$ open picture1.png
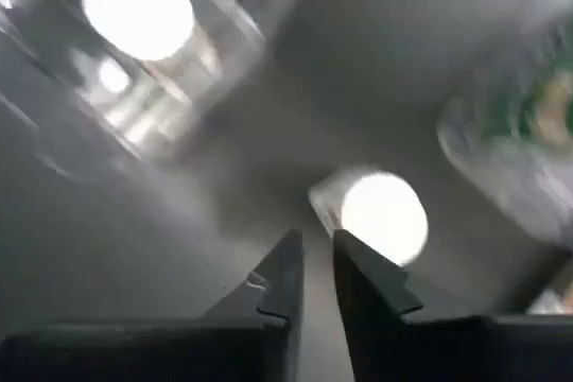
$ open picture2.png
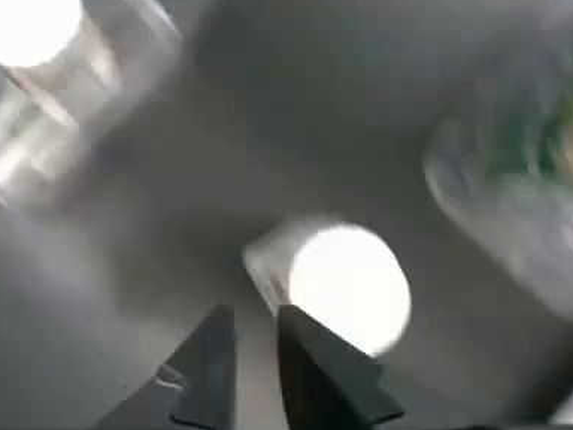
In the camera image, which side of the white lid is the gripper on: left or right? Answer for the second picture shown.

right

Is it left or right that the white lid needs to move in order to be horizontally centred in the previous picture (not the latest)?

right

